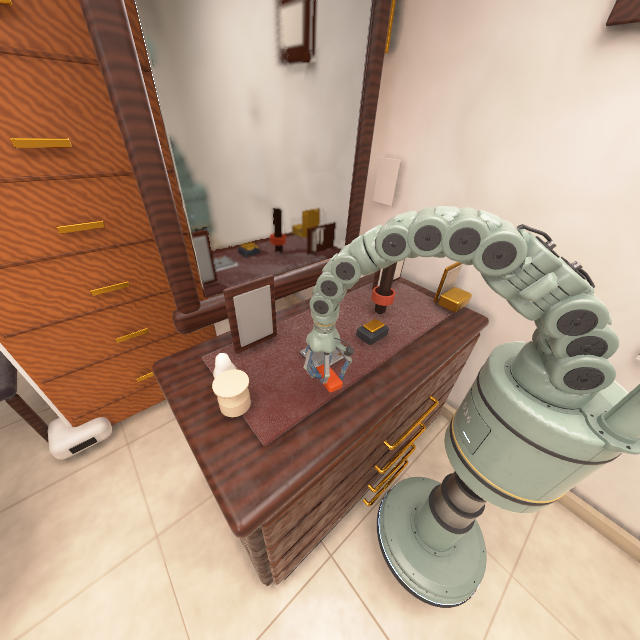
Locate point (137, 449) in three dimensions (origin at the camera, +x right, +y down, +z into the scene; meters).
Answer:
(-1.107, 0.785, 1.648)

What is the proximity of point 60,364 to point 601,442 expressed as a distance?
6.705 feet

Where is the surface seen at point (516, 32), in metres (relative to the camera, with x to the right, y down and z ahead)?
(0.758, -1.109, 1.048)

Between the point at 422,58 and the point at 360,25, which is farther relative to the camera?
the point at 422,58

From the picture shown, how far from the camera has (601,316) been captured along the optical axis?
0.457 m

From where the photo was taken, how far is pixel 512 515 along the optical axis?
1469 millimetres

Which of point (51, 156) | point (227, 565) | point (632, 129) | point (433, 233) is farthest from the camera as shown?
point (227, 565)

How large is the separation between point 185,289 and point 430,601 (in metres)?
1.574

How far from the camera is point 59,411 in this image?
4.926 feet

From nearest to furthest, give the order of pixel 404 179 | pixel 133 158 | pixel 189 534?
pixel 133 158, pixel 189 534, pixel 404 179

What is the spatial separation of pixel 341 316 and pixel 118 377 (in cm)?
137.9

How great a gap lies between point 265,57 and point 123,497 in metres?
2.101

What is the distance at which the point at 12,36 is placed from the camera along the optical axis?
859 millimetres

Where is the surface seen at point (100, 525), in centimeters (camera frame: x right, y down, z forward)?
(-108.4, 101.5, 134.2)

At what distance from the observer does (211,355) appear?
1.104 meters

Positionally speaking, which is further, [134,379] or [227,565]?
[134,379]

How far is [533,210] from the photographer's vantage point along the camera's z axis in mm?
1201

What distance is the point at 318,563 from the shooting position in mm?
1270

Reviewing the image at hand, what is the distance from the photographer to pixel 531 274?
467 millimetres

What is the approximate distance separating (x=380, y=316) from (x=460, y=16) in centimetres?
132.3

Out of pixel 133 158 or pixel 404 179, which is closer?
pixel 133 158

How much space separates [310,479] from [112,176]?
1.434 m

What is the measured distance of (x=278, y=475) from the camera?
771 millimetres
